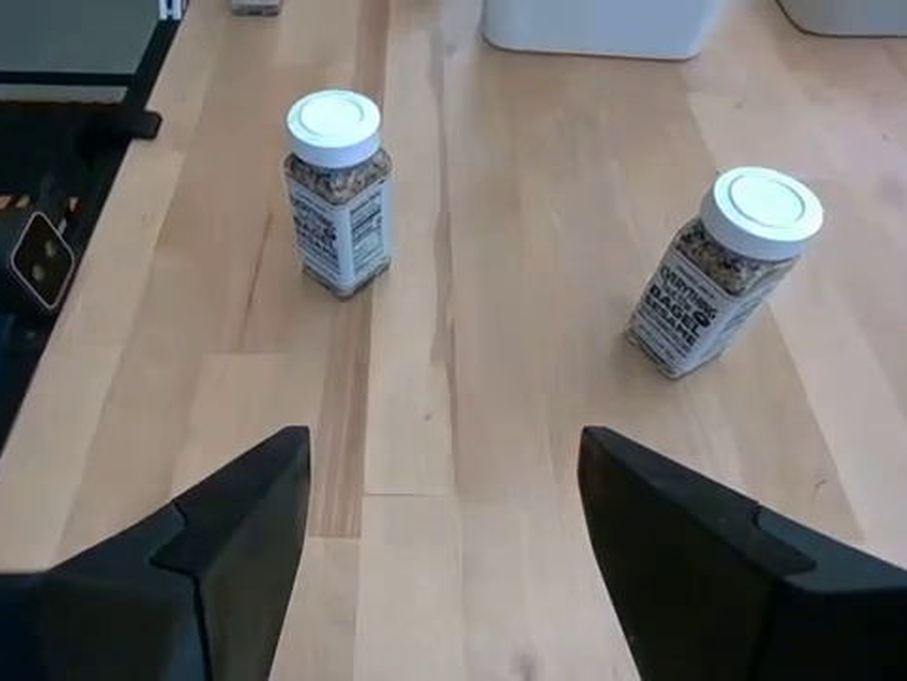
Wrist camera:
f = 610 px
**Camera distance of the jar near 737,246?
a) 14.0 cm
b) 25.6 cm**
b) 25.6 cm

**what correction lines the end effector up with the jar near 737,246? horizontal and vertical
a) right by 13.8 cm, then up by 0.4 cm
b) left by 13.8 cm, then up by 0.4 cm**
a) right by 13.8 cm, then up by 0.4 cm

